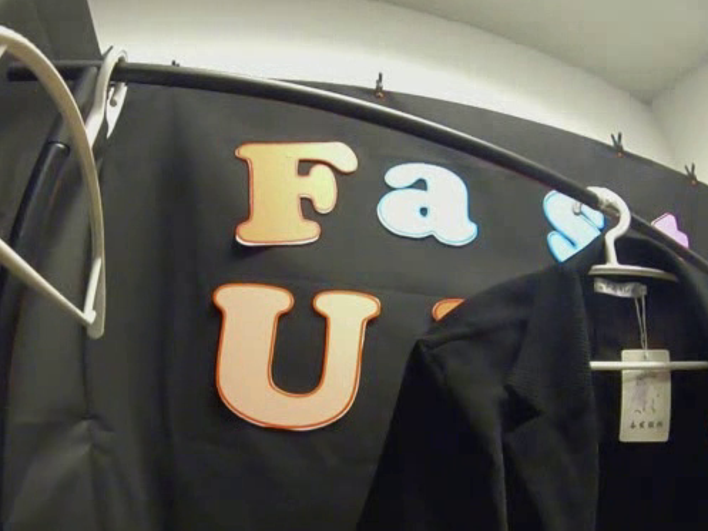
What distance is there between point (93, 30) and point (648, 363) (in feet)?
3.943

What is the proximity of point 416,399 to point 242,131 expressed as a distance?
0.934m

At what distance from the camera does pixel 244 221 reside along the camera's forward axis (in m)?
1.006

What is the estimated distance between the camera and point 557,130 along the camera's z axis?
3.955 feet

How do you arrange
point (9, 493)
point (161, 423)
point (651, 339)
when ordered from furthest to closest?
point (161, 423)
point (9, 493)
point (651, 339)

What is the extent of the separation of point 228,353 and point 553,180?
741 mm

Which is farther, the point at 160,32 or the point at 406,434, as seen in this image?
the point at 160,32

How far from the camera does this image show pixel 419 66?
1.479 meters

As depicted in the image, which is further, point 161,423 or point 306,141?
point 306,141

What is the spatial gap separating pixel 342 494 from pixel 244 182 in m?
0.815

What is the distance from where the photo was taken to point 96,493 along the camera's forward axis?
692 millimetres

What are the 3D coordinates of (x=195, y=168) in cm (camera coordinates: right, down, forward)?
(-36.7, -28.0, 104.1)

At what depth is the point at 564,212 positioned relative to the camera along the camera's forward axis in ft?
3.445

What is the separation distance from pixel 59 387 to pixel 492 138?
1219 mm

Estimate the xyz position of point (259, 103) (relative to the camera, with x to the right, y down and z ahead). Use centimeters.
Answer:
(-22.2, -49.6, 112.2)

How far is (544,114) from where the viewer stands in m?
1.562

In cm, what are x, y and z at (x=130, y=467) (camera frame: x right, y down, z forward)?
(-46.4, 47.3, 78.0)

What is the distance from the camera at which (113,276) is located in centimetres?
89.0

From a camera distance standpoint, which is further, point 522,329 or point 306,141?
point 306,141

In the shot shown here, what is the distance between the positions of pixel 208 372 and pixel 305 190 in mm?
512

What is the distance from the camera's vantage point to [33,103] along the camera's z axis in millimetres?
647

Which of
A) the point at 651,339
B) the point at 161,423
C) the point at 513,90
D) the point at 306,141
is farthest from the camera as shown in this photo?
the point at 513,90

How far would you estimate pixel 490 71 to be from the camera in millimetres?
1576
